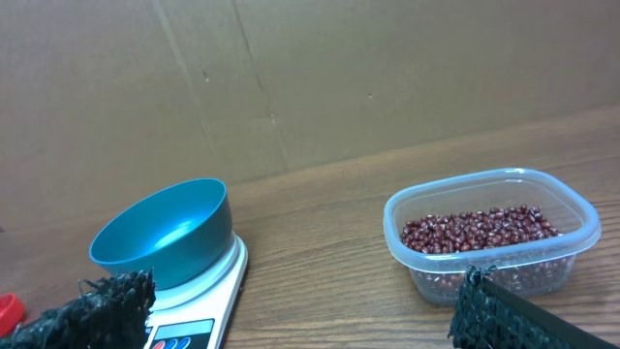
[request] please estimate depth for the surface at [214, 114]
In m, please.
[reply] Depth: 0.627 m.
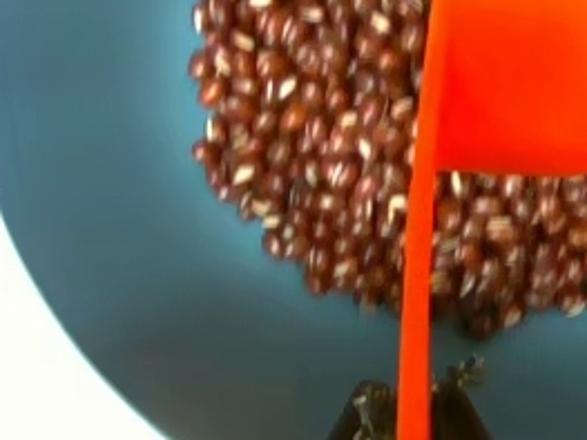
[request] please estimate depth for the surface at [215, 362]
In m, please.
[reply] Depth: 0.145 m.
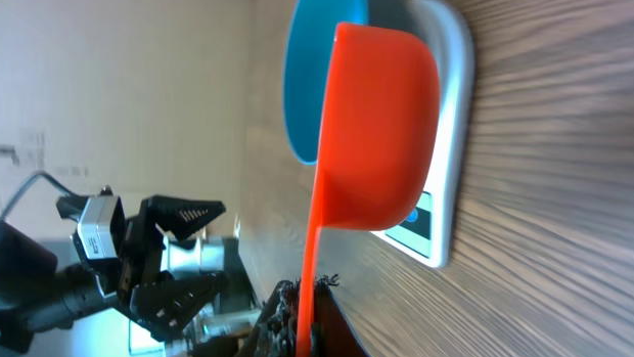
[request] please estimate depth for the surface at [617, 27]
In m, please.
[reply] Depth: 0.172 m.
